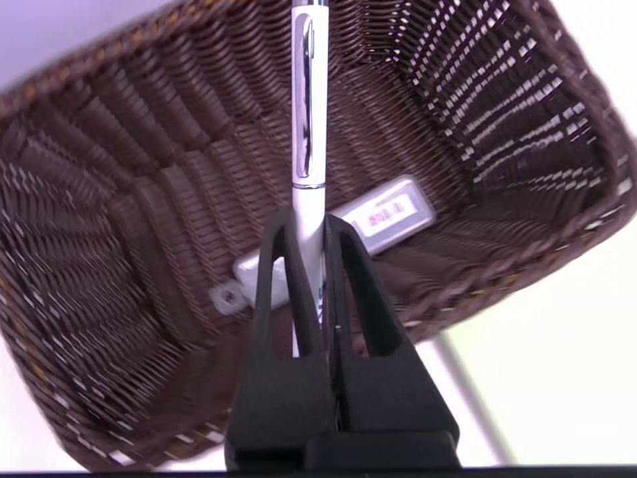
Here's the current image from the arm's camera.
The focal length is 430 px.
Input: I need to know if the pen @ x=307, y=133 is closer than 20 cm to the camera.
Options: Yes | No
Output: Yes
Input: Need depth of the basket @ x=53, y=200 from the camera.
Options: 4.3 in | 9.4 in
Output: 9.4 in
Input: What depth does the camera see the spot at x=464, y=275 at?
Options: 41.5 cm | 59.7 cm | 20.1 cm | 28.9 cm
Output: 20.1 cm
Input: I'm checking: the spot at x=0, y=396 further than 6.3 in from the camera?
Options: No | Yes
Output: Yes
